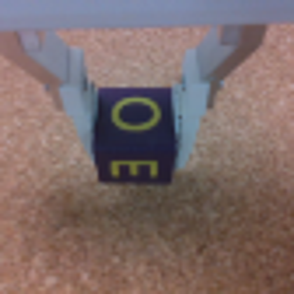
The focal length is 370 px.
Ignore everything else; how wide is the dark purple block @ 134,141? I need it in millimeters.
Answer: 34 mm
